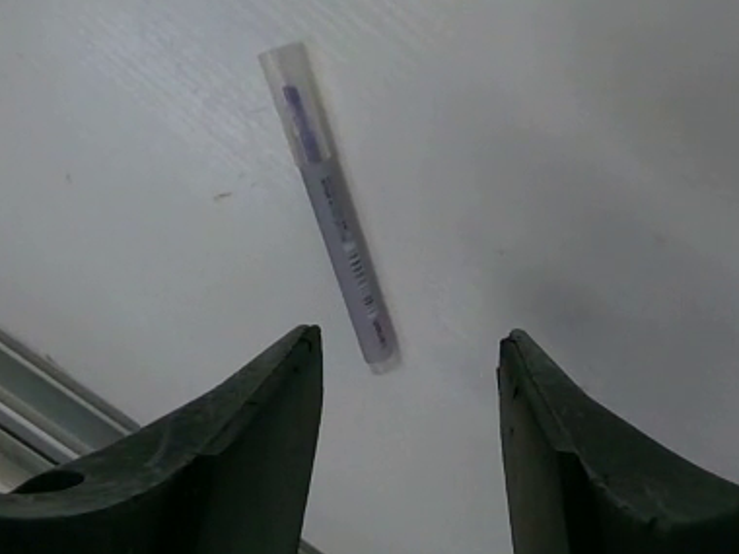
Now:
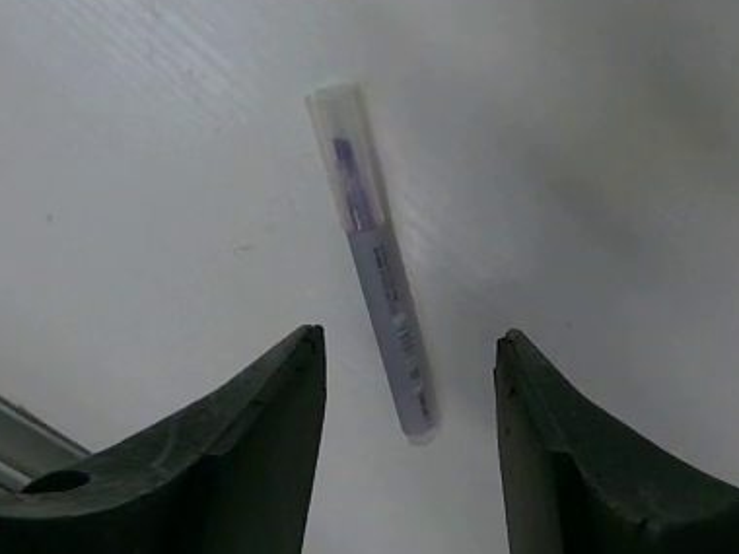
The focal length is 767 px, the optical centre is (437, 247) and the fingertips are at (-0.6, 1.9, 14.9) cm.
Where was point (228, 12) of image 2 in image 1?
out of view
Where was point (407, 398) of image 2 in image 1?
[364, 325]
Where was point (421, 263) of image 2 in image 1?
[365, 194]
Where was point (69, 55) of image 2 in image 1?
[80, 37]
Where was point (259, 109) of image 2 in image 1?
[226, 69]
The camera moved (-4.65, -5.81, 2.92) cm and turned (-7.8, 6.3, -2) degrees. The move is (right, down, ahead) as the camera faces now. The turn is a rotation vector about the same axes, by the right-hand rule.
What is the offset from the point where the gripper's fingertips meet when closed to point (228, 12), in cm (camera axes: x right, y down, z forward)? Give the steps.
In image 1: out of view, so can't triangulate
Estimated depth ≈ 19.0 cm
Right of the camera = (x − centre x) × depth / focal length = (228 − 437) × 19.0 / 767 = -5.2 cm
Down from the camera = (y − centre y) × depth / focal length = (12 − 247) × 19.0 / 767 = -5.8 cm
Offset = (right, down, depth) − fingertips = (-5.2, -5.8, 19.0) − (-0.6, 1.9, 14.9) = (-4.6, -7.7, 4.1) cm
Is that point where the fingertips would close? no
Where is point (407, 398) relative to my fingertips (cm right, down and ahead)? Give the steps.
In image 1: (364, 325)
Lens distortion: small
With the camera's turn undone = (364, 325) rotated by (7.8, -6.3, 2) degrees = (277, 217)
Parallax in y = 217 − 398 = -181 px
Pixels from centre = 217 − 247 = -30 px
Depth = (focal length × move down − pixels from centre × move ahead) / parallax = (767 × (-5.81) − (-30) × 2.92) / (-181) = (-4456.27 − (-87.6)) / (-181) = -4368.67 / (-181) = 24.1 cm
Right of the camera = (x − centre x) × depth / focal length = (407 − 437) × 24.1 / 767 = -0.9 cm
Down from the camera = (y − centre y) × depth / focal length = (398 − 247) × 24.1 / 767 = 4.7 cm
Offset = (right, down, depth) − fingertips = (-0.9, 4.7, 24.1) − (-0.6, 1.9, 14.9) = (-0.3, 2.8, 9.2) cm
Is that point where the fingertips would close? no
